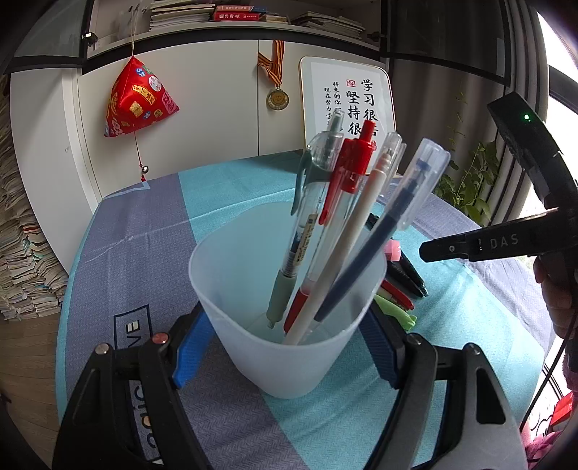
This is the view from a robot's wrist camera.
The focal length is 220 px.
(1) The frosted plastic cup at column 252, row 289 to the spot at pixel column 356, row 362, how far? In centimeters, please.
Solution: 8.9
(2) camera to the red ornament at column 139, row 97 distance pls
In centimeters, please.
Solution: 30.6
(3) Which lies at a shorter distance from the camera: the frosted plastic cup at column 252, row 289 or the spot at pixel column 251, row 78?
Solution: frosted plastic cup at column 252, row 289
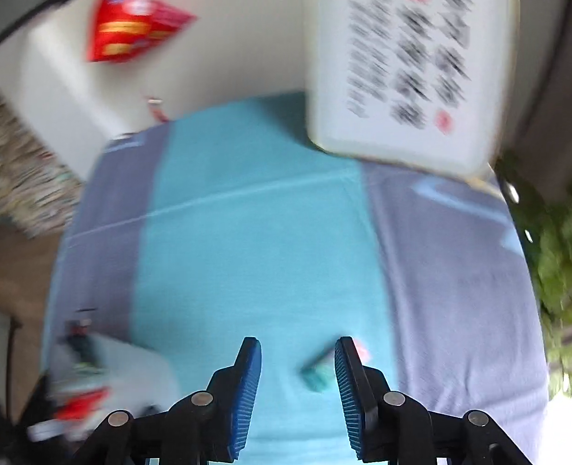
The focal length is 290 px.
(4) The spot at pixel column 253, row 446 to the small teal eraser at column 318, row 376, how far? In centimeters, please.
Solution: 8.1
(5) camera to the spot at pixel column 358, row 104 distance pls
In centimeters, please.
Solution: 26.1
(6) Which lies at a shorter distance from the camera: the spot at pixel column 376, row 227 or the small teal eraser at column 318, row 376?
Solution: small teal eraser at column 318, row 376
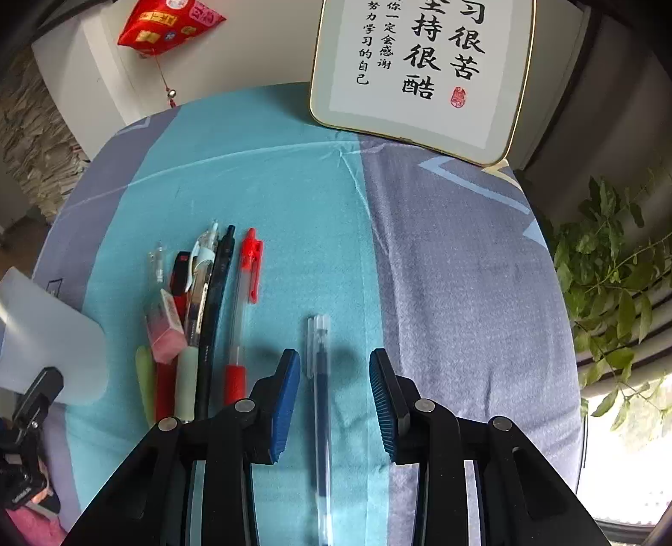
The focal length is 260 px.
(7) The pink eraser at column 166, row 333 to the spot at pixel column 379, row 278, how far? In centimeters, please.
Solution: 12.5
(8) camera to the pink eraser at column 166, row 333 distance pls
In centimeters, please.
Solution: 11.5
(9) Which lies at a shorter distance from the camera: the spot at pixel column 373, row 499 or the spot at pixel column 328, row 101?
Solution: spot at pixel column 373, row 499
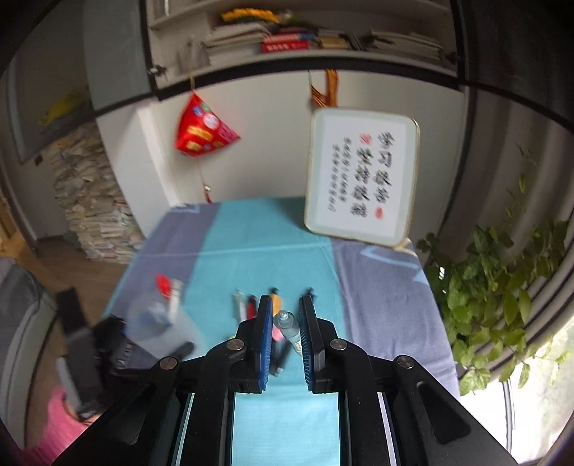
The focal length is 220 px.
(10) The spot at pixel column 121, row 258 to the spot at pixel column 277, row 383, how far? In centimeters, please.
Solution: 142.1
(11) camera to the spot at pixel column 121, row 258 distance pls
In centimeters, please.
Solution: 116.1
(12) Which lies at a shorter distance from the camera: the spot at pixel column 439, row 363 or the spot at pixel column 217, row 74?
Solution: spot at pixel column 439, row 363
